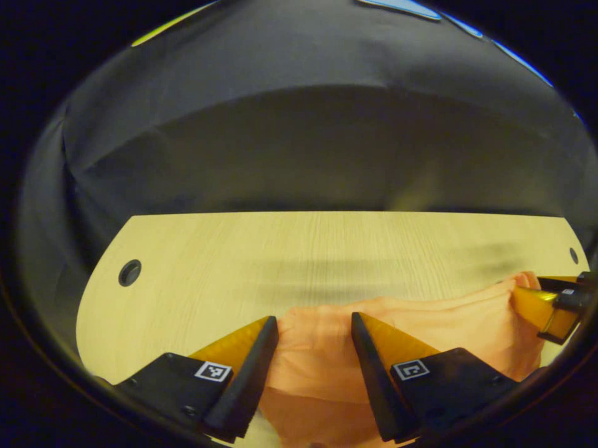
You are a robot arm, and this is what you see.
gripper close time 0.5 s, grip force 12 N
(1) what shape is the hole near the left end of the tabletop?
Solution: The hole is round.
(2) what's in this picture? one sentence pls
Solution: A wrist-camera view of gripper fingers at a peach-orange cloth on a pale wood table, with a second gripper holding the cloth at the right and a dark fabric backdrop behind.
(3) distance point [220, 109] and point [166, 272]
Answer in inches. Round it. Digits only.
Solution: 12
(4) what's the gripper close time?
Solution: 0.5 s
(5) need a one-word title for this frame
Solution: Cloth
